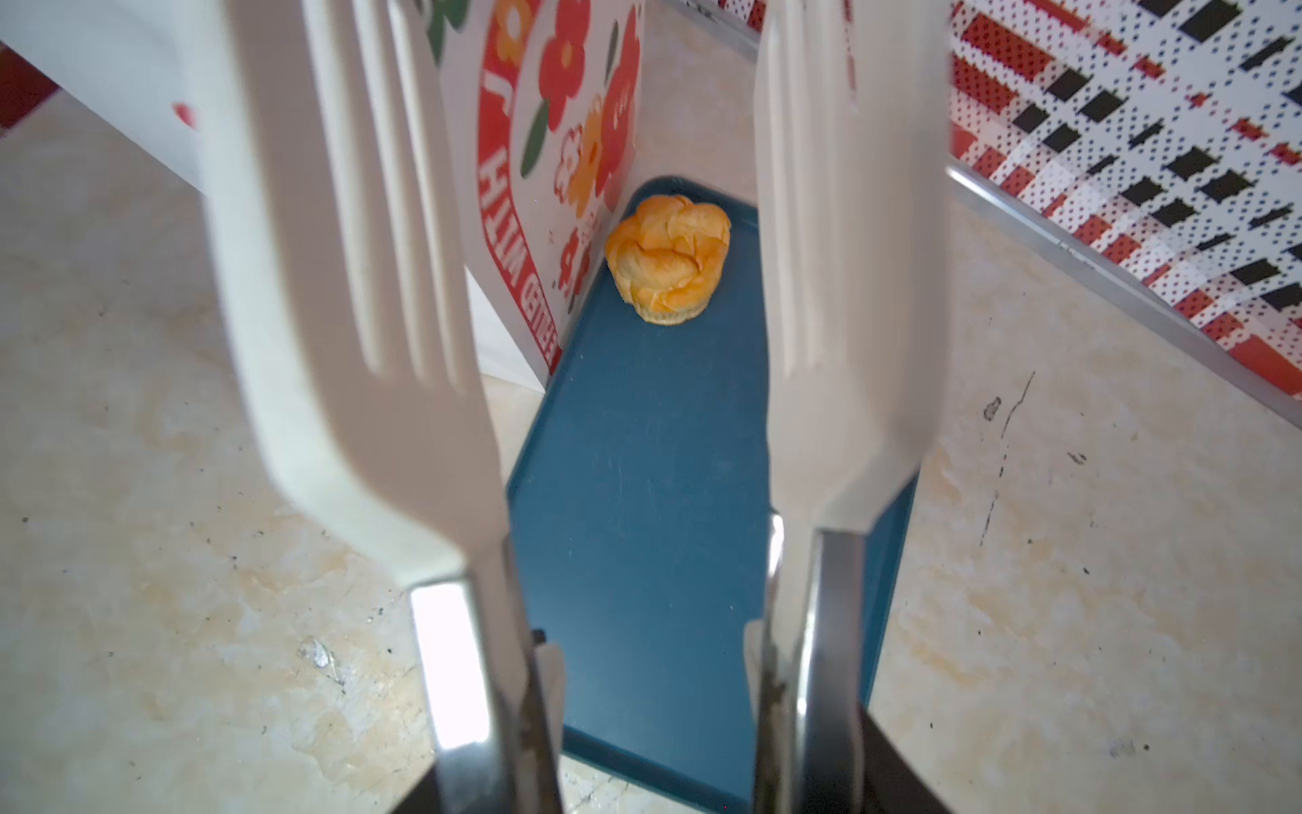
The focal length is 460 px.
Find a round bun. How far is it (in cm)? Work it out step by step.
Position in the image: (666, 249)
Endpoints: (606, 242), (720, 274)
Apparent span = √((720 - 606)² + (274 - 242)²) = 118 px
Physical span ≈ 8.2 cm
Distance = focal length · physical span / apparent span = 460 · 8.2 / 118 = 32.0 cm
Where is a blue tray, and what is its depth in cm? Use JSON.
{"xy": [639, 479], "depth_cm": 32.2}
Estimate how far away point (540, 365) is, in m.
0.289
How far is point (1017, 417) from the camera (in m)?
0.366
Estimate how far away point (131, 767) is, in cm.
26.7
